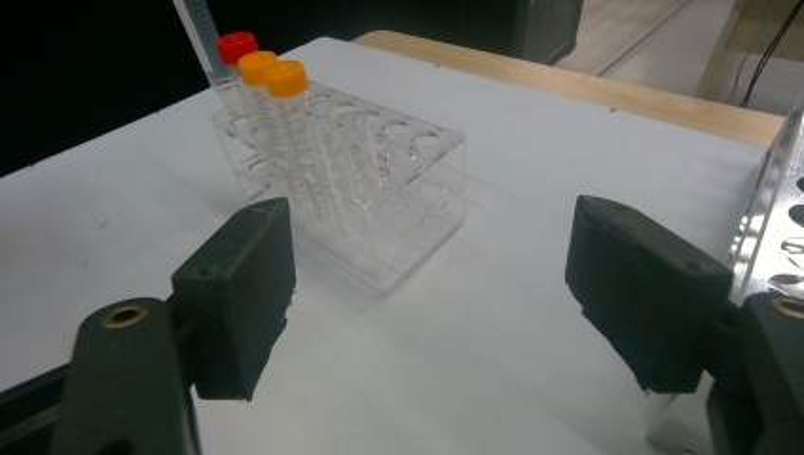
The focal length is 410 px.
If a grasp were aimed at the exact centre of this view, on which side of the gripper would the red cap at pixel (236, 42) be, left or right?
left
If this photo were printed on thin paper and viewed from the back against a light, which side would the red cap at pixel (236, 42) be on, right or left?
right
